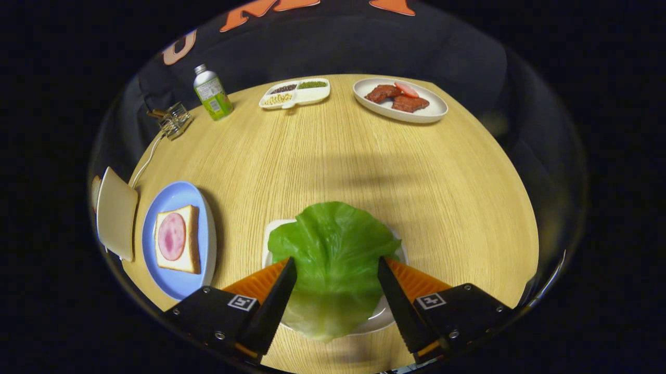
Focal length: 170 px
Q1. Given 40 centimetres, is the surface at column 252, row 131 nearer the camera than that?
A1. yes

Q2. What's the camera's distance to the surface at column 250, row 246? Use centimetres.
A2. 17.1

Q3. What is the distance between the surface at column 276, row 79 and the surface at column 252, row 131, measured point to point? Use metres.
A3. 0.413

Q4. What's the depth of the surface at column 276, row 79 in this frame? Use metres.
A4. 0.471

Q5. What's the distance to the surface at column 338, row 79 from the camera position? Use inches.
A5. 15.2

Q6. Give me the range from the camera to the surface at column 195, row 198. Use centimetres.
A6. 18.5

